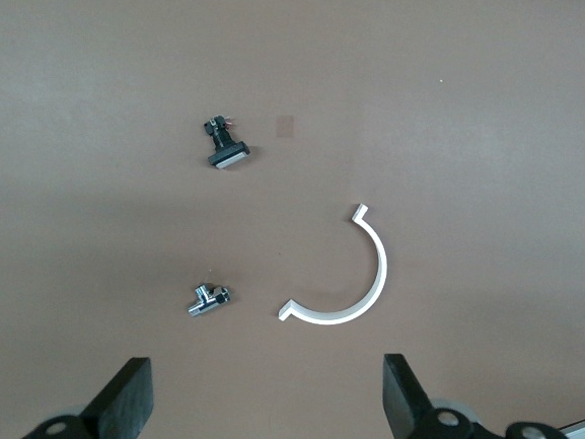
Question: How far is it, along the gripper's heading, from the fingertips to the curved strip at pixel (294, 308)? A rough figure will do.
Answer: 15 in.

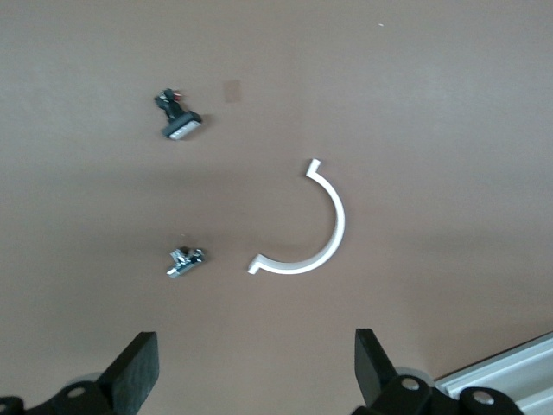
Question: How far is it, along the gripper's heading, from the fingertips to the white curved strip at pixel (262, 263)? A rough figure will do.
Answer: 13 in.

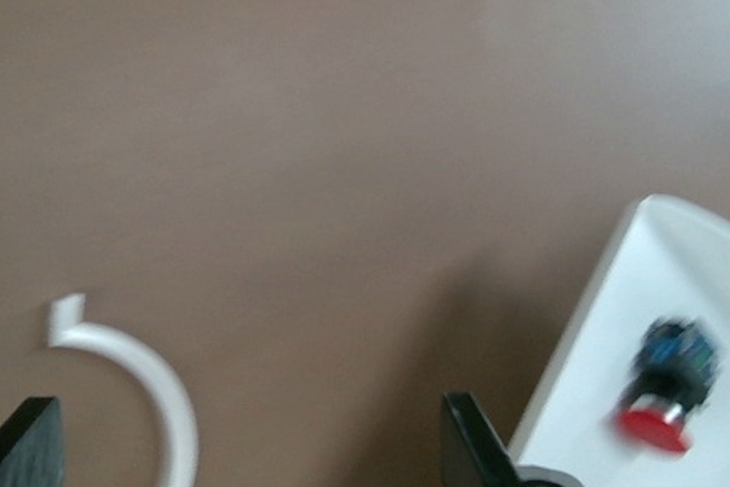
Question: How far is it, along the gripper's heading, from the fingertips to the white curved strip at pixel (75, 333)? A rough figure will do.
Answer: 8 in.

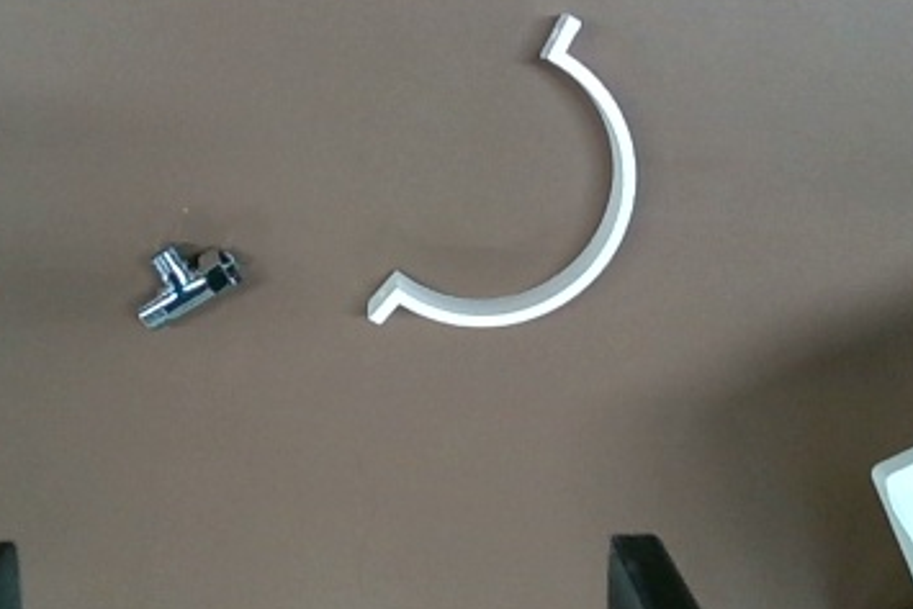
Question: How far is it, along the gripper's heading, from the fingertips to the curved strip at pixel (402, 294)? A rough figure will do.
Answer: 15 in.

